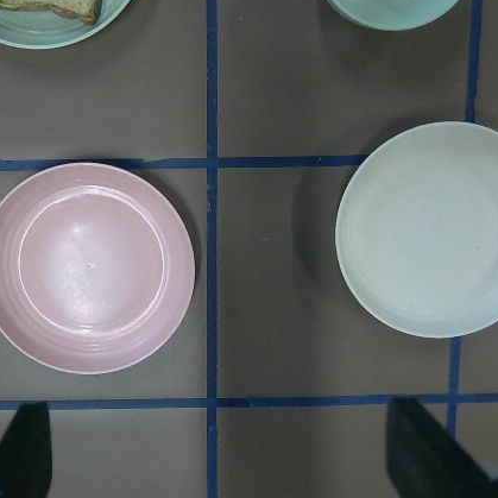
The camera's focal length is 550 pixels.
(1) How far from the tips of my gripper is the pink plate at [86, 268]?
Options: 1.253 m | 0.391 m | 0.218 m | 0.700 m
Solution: 0.391 m
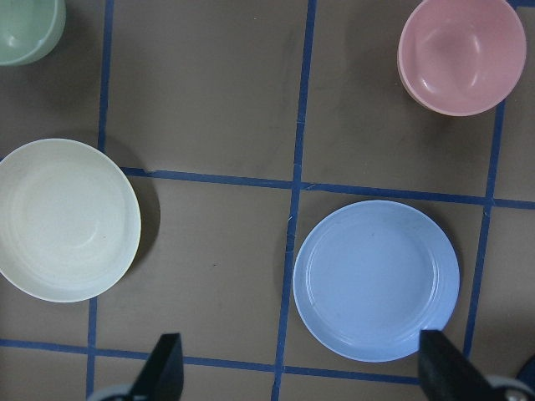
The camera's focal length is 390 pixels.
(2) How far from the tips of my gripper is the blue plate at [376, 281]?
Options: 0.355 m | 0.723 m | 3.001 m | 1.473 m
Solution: 0.355 m
